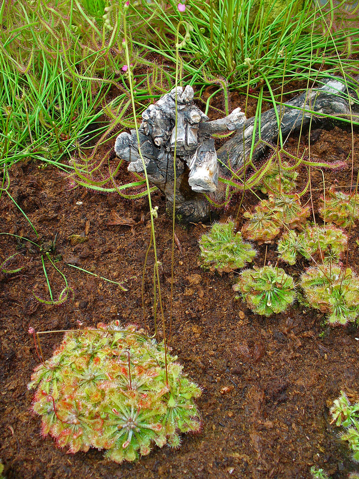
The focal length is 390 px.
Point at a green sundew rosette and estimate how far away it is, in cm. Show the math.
Pixel: (111, 394)
Edge pixels: (32, 378), (197, 410)
Span in the image = sqrt((197 - 32)^2 + (410 - 378)^2) = 168 px
Real span: about 11.3 cm
Depth = focal length * real span / span in the image = 390 * 11.3 / 168 = 26.2 cm
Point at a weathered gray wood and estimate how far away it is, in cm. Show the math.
Pixel: (186, 148)
Edge pixels: (168, 93), (192, 220)
Span in the image = sqrt((192 - 168)^2 + (220 - 93)^2) = 129 px
Real span: about 10.2 cm
Depth = focal length * real span / span in the image = 390 * 10.2 / 129 = 30.8 cm
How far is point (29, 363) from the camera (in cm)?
29.2
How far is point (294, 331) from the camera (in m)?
0.31
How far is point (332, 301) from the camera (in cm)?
30.7
